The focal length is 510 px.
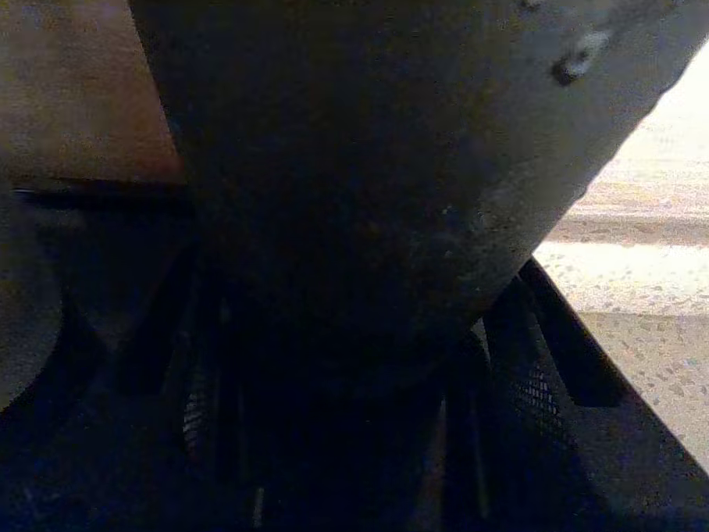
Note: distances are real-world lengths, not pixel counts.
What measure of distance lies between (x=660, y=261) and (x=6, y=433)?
0.728ft

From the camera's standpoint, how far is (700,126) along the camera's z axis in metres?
0.179

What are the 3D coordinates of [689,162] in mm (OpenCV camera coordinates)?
(118, -37, 190)

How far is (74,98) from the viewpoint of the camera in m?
0.146

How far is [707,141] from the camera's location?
184 mm

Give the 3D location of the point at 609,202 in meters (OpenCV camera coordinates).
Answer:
(0.096, -0.024, 0.201)

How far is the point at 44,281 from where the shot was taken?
11.4 cm

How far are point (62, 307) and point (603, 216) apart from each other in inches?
7.57

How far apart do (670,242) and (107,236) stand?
0.658ft

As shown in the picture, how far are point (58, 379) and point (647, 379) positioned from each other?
205 millimetres

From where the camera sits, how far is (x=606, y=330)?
217 mm

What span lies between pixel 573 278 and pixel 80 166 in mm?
189

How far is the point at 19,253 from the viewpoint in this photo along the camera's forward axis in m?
0.101

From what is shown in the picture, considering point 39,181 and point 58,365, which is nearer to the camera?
point 58,365

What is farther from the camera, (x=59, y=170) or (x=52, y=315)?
(x=59, y=170)

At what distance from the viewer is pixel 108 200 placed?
157 mm

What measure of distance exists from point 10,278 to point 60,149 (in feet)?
0.246

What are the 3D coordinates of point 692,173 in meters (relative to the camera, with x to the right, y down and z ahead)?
(0.121, -0.034, 0.193)

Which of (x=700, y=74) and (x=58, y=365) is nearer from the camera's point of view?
(x=58, y=365)

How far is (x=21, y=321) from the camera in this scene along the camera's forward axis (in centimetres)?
10.6

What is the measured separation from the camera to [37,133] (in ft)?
0.504
